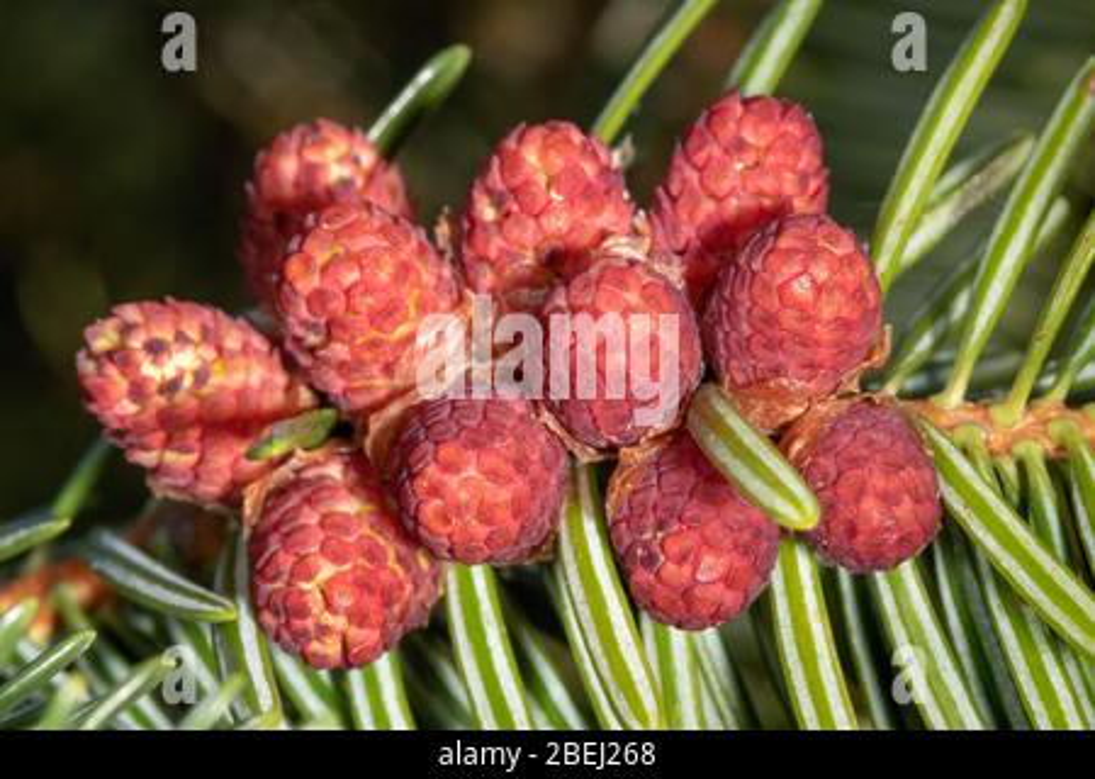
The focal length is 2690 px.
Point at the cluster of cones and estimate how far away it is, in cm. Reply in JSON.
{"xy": [509, 444], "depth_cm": 9.7}
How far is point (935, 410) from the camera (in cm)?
10.6
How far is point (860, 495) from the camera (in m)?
0.097
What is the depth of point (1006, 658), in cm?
10.1
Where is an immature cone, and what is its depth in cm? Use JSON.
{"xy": [186, 395], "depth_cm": 10.5}
